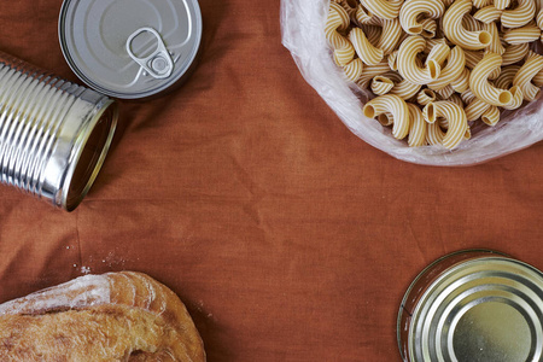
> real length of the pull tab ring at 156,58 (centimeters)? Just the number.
3.5
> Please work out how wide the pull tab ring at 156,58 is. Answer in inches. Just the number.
0.8
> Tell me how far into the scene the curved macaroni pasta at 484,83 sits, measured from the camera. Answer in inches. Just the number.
19.0
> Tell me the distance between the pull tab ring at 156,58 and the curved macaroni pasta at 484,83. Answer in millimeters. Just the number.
199
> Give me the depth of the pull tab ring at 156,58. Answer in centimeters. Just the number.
51.2
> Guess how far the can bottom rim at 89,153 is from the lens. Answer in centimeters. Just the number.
53.2
